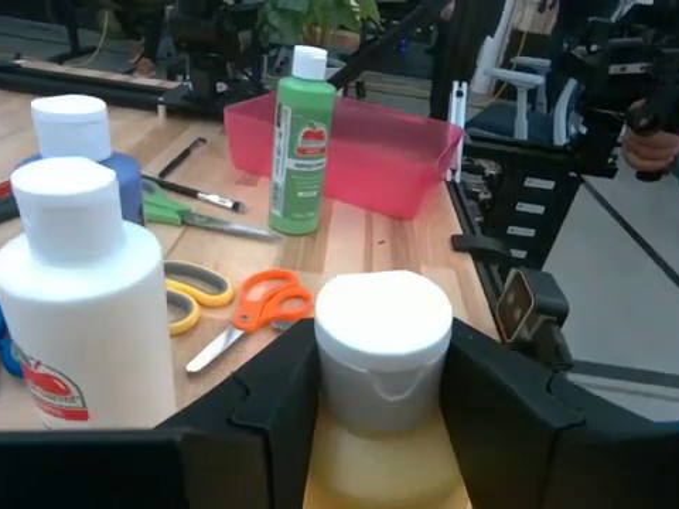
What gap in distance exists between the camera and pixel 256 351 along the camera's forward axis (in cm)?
31.1

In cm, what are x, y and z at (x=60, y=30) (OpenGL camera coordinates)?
(-281.1, 225.5, -458.6)

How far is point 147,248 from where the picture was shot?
0.501ft

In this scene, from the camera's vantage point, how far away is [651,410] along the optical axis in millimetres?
1473

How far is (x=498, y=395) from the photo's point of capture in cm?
7.2

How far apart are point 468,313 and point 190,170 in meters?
0.36

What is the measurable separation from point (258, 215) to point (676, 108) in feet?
1.63

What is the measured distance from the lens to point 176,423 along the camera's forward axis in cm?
6.0

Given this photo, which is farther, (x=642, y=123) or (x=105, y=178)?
(x=642, y=123)

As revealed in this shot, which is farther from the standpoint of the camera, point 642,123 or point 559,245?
point 559,245

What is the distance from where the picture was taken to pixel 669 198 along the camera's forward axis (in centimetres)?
328.5

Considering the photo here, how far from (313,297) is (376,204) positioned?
176 mm

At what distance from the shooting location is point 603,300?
79.10 inches

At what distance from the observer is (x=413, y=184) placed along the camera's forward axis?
18.81 inches

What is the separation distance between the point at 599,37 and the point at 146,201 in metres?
0.74

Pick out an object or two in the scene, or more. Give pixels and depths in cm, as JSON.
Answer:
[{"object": "white cap", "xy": [382, 332], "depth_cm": 8.6}, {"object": "yellow paint bottle", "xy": [382, 460], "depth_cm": 9.0}]

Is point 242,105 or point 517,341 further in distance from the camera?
point 242,105

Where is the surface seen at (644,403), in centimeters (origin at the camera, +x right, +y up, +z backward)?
(101.2, -49.5, -150.0)
